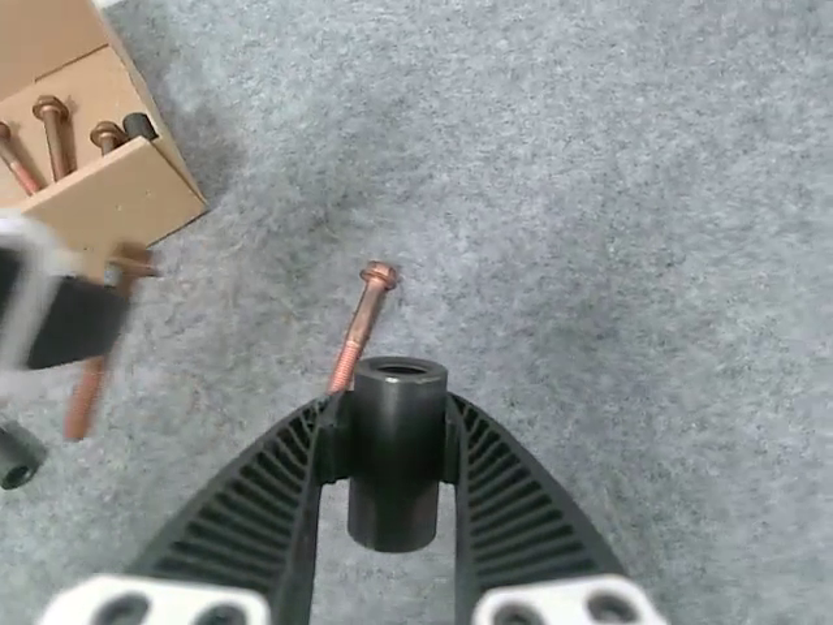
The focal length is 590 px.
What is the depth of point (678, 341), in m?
0.297
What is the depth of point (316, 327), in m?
0.322
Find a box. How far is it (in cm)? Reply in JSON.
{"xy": [134, 194], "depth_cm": 31.8}
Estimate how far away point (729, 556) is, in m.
0.258
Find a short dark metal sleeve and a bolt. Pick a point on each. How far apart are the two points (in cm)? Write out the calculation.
Short dark metal sleeve: pixel (397, 435), depth: about 11.5 cm
Bolt: pixel (380, 276), depth: about 31.3 cm
Difference across the image: about 4.8 cm
Depth difference = 31.3 - 11.5 = 19.8 cm
Straight-line distance = sqrt(difference across the image^2 + depth difference^2) = sqrt(4.8^2 + 19.8^2) = 20.4 cm
